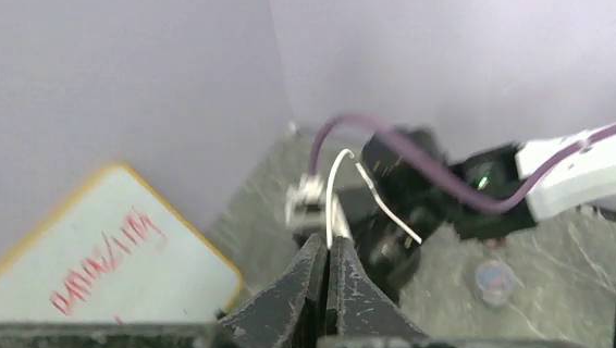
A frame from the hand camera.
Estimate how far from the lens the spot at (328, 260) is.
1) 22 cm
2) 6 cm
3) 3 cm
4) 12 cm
4
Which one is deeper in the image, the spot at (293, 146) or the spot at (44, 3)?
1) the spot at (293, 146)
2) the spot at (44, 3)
1
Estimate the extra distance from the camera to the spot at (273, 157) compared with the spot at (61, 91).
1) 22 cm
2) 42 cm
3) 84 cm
2
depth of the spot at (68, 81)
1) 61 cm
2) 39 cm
1
